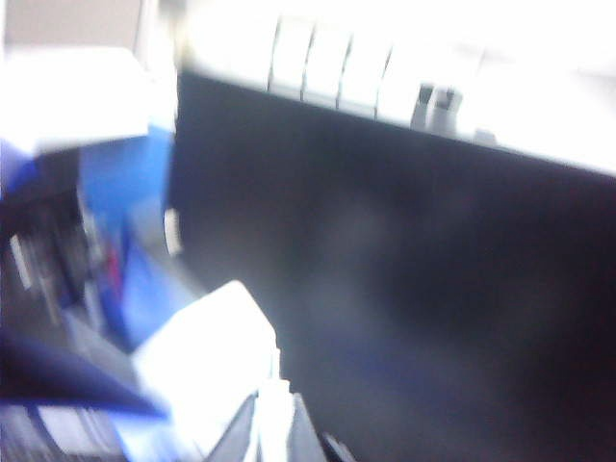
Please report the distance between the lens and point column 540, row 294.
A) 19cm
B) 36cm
B) 36cm
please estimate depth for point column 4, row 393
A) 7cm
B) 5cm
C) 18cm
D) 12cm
C) 18cm
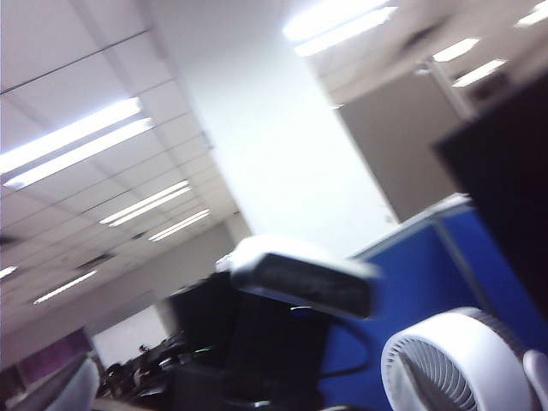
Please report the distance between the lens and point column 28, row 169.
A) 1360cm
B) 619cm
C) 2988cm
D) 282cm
D) 282cm
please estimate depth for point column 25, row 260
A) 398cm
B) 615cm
A) 398cm
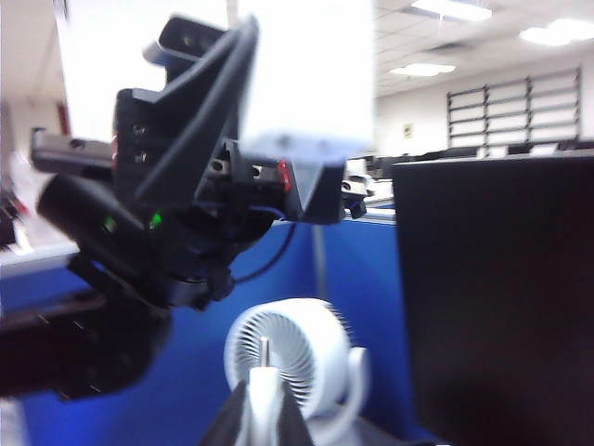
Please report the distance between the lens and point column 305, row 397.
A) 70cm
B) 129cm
A) 70cm
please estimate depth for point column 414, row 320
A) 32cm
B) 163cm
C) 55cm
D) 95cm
C) 55cm
